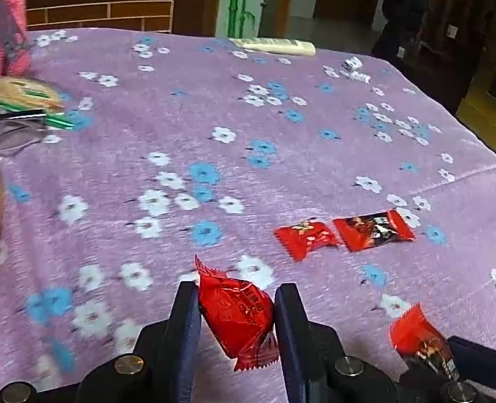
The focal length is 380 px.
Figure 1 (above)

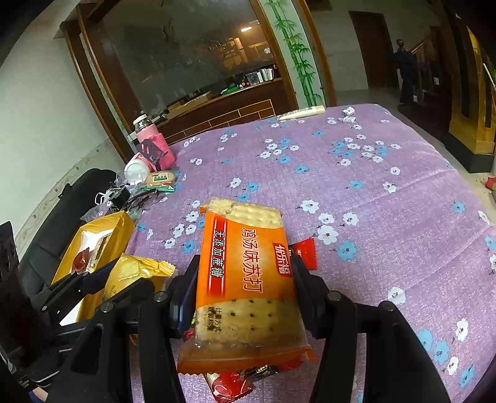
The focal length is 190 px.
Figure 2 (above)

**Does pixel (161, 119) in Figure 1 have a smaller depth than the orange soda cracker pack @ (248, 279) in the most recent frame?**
No.

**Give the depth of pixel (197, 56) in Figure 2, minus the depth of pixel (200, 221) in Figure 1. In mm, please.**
698 mm.

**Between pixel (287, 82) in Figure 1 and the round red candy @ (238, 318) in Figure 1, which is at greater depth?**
Pixel (287, 82) in Figure 1.

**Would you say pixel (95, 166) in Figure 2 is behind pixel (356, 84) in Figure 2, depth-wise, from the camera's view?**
No.

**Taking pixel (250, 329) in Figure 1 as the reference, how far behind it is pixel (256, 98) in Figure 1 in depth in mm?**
336 mm.

